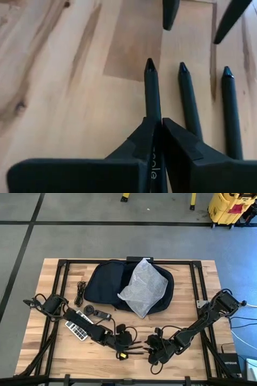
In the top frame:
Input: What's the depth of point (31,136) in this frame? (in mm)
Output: 118 millimetres.
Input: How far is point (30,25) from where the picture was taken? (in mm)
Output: 161 millimetres.
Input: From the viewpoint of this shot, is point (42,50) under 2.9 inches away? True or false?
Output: False.
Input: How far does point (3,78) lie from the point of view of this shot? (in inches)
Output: 5.4 inches.
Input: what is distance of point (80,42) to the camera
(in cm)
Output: 15.5 centimetres.
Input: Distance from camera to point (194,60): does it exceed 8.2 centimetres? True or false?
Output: True.
